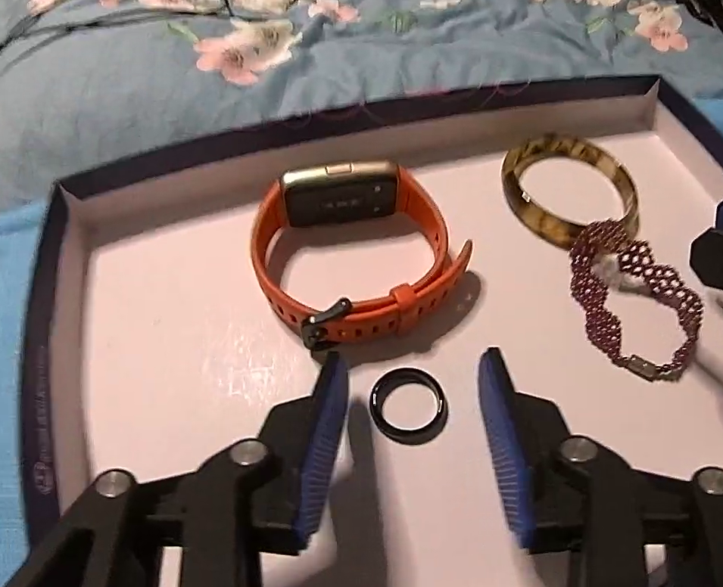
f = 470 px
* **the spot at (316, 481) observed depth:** 8.8cm.
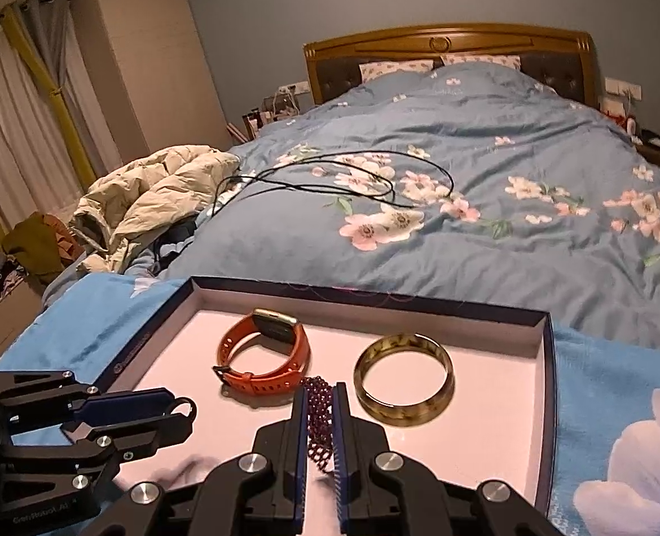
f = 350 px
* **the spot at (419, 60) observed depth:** 171.1cm.
